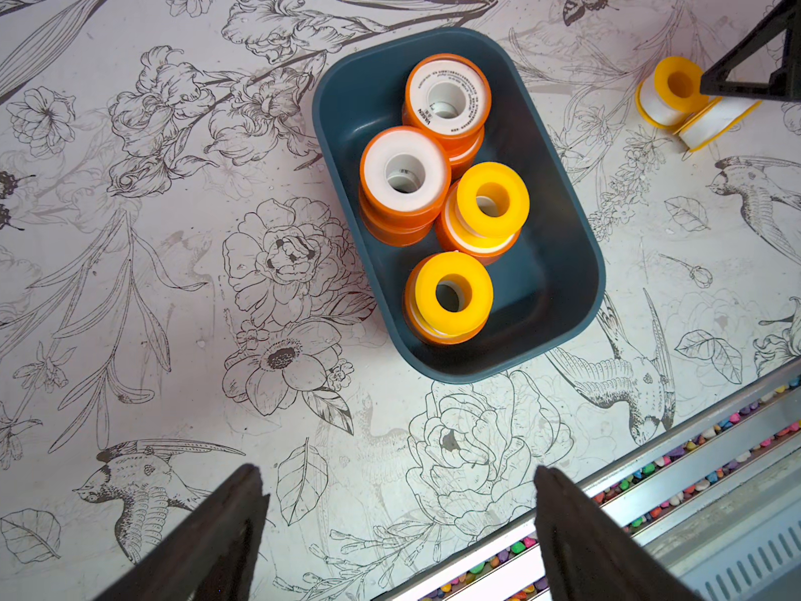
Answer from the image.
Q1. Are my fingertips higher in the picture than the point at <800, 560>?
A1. Yep.

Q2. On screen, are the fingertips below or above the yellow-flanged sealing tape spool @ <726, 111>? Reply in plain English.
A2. In the frame, the fingertips are below the yellow-flanged sealing tape spool @ <726, 111>.

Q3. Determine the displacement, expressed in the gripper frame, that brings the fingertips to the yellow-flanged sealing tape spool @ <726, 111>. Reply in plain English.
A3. The gripper should go 282 mm right, 89 mm up and 265 mm forward.

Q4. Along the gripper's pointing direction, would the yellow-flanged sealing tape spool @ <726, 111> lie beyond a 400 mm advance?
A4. Nope

